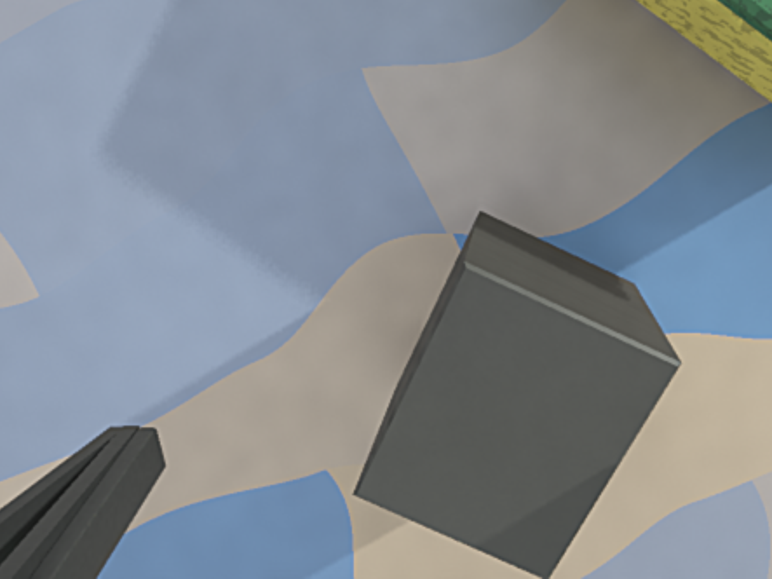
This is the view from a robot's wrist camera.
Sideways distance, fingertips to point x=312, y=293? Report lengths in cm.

3.2 centimeters left

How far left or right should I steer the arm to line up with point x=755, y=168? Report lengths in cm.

5.0 centimeters right

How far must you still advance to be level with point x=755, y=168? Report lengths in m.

0.049 meters

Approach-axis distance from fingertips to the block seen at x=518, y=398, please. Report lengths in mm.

11 millimeters

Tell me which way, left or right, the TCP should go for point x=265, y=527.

Left

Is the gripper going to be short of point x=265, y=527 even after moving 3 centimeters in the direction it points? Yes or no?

Yes

